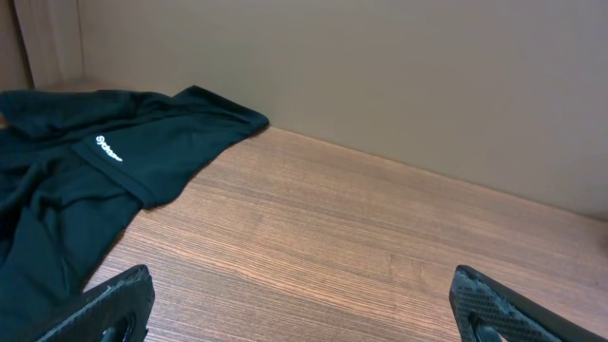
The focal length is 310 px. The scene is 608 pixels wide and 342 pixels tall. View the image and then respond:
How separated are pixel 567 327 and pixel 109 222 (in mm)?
352

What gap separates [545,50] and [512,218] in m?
0.277

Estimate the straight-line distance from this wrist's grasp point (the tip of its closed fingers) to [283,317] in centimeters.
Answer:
20.2

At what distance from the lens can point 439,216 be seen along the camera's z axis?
48.2 centimetres

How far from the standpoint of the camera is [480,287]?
0.262 ft

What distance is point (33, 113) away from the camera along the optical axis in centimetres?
42.0

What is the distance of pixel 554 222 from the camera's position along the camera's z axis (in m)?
0.554

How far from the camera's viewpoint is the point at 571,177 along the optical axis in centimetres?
58.2

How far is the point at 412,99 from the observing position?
1.812 feet

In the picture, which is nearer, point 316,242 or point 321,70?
point 316,242

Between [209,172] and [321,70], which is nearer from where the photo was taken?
[209,172]

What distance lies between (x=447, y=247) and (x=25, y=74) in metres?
0.733

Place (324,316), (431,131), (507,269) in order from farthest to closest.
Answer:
(431,131) > (507,269) > (324,316)

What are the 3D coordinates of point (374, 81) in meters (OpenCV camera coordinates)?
(0.125, -0.160, 0.546)

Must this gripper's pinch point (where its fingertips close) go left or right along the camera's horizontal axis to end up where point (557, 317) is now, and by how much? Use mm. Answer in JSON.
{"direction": "right", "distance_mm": 53}

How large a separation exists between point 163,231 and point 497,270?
1.356 feet

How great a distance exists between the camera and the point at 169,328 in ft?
0.794

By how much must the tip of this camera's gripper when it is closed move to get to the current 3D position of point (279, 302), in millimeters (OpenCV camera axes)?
(-22, 88, 189)

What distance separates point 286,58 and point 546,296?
518 mm

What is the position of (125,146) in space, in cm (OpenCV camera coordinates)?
(-24.3, -3.4, 41.7)

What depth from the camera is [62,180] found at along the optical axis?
33.6 cm

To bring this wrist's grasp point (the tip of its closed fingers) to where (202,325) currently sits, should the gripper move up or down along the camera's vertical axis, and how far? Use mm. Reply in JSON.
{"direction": "down", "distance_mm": 92}

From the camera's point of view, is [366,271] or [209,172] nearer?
[366,271]

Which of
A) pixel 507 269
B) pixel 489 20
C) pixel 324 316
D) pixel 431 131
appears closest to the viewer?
pixel 324 316

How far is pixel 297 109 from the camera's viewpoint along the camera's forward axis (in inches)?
23.52

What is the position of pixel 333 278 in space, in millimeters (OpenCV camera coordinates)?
(31, 113, 324)

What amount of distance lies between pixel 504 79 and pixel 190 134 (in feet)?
1.726
